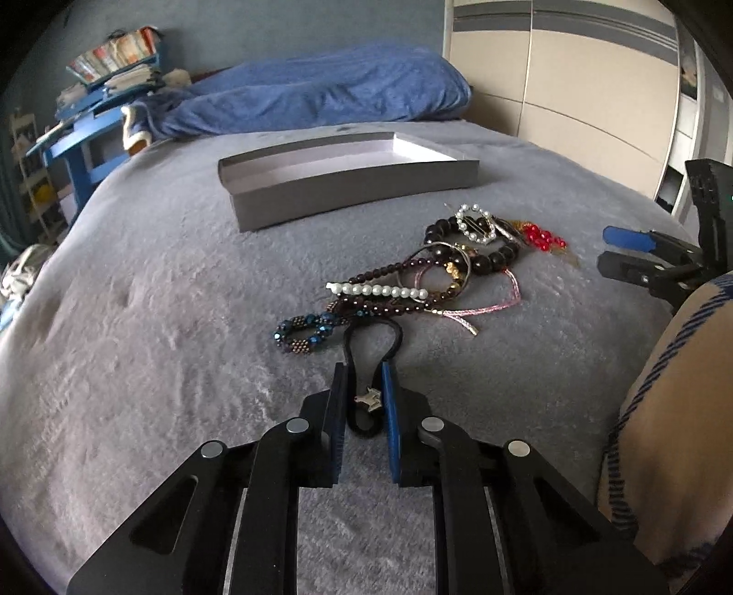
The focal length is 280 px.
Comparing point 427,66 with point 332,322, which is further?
point 427,66

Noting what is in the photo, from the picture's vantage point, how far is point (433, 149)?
0.370 metres

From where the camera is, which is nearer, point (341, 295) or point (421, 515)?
point (421, 515)

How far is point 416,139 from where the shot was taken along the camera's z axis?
0.389 metres

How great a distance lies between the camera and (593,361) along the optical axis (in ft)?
0.399

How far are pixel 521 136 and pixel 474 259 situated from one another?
1.660 meters

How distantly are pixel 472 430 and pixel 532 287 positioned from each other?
0.121m

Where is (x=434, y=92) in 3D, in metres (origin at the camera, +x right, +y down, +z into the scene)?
(0.262, -0.816, 0.852)

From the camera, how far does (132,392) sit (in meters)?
0.105

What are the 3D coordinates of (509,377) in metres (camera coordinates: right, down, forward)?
(0.069, 0.036, 0.121)

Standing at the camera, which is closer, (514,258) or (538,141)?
(514,258)

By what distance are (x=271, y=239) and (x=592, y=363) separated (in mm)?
243

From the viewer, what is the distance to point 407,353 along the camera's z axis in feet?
0.444

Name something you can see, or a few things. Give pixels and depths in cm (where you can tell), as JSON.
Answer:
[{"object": "empty grey box", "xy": [347, 182], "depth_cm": 24.0}, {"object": "silver star charm", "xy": [369, 397], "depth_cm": 11.3}, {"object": "beige striped sleeve", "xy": [677, 412]}, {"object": "black cord", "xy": [349, 347]}, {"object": "pearl strand", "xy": [380, 289]}]

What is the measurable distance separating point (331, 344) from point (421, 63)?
1.256m

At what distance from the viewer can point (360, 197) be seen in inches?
10.13

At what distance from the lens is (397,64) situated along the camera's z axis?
2.810 feet

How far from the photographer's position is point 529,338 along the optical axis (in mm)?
139
